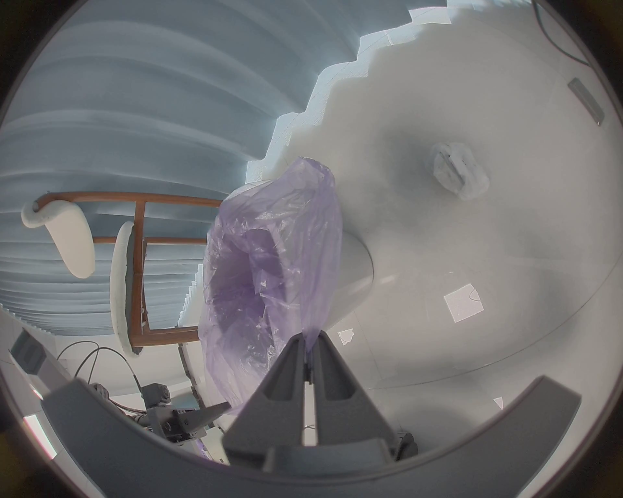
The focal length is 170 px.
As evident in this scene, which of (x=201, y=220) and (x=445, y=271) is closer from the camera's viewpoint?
(x=445, y=271)

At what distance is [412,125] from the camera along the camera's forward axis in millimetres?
257

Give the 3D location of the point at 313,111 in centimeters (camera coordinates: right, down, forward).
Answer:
(1.1, -42.9, 42.5)

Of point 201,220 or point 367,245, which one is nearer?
point 367,245

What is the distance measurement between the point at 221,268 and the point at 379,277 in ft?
0.925

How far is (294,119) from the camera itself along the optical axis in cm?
48.1

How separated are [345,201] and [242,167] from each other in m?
0.453

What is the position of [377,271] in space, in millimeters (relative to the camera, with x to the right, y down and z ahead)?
(134, 41, 320)

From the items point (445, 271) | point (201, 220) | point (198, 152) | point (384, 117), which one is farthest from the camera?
point (201, 220)

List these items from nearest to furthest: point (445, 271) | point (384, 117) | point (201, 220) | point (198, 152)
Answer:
point (445, 271) < point (384, 117) < point (198, 152) < point (201, 220)

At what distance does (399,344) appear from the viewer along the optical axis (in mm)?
279

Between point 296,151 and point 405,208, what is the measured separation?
1.210 ft

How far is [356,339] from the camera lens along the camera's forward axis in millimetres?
343

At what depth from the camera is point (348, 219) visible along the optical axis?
36.3cm

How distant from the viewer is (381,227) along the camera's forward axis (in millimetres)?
315

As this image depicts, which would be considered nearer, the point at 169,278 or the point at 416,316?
the point at 416,316

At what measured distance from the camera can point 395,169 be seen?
29.0 cm

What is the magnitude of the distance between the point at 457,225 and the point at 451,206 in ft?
0.112

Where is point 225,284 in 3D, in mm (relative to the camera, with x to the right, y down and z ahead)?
(-128, 50, 234)

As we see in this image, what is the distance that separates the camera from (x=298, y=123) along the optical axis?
0.468 meters

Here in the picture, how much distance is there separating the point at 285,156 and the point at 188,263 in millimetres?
858

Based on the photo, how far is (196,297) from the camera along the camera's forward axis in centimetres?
119.1

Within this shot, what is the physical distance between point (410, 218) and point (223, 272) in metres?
0.327
